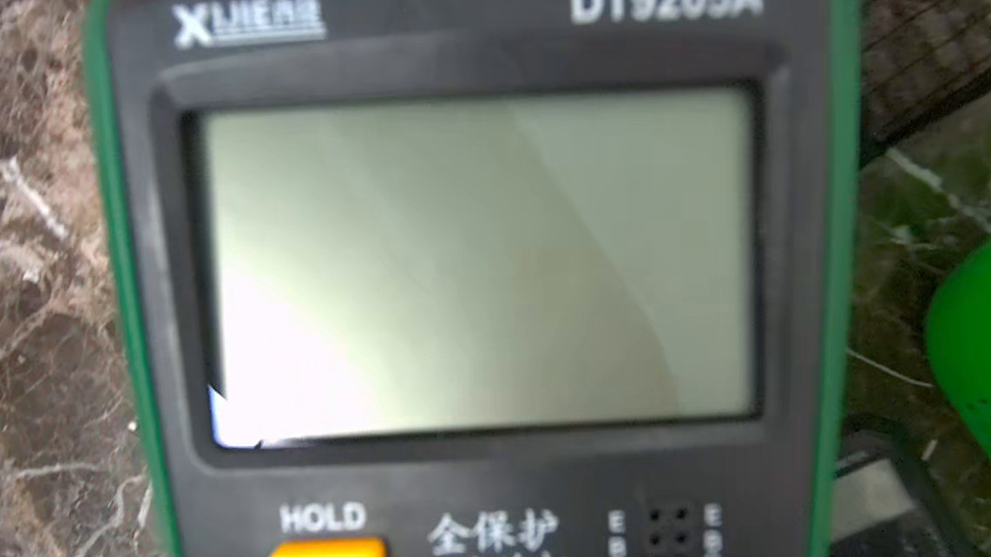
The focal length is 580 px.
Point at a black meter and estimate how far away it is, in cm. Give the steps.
Pixel: (476, 159)
Edge pixels: (136, 394), (840, 394)
Size in pixels = 840 - 136 = 704 px
Actual size ~ 7.9 cm
Depth = focal length * actual size / size in pixels = 580 * 7.9 / 704 = 6.5 cm
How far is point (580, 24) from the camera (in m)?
0.061
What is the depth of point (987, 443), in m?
0.224
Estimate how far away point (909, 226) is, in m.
0.246
